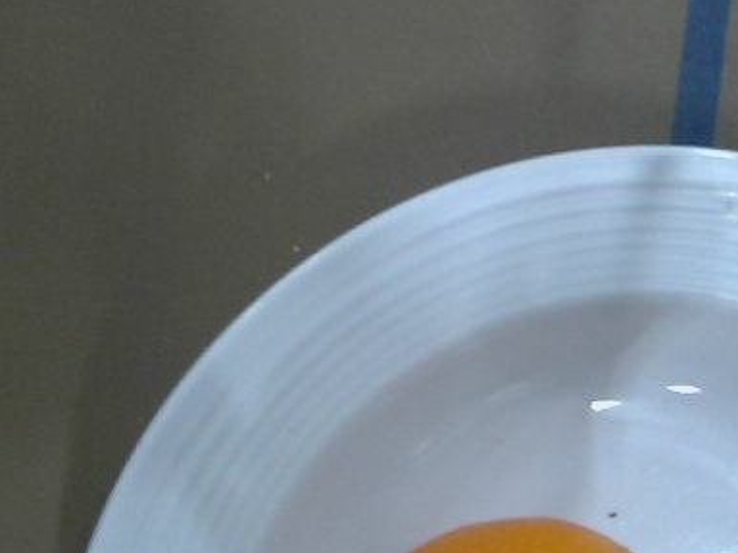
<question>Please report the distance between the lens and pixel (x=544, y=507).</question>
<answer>19.9 cm</answer>
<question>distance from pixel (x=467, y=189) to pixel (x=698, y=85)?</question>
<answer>7.1 cm</answer>
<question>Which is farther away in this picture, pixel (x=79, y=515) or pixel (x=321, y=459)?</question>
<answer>pixel (x=79, y=515)</answer>
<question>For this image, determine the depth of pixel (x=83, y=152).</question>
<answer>21.1 cm</answer>
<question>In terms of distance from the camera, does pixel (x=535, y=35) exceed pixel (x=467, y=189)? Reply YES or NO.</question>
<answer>YES</answer>
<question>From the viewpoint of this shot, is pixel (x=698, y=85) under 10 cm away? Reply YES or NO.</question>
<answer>NO</answer>
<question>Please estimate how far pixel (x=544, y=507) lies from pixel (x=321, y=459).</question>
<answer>5.2 cm</answer>
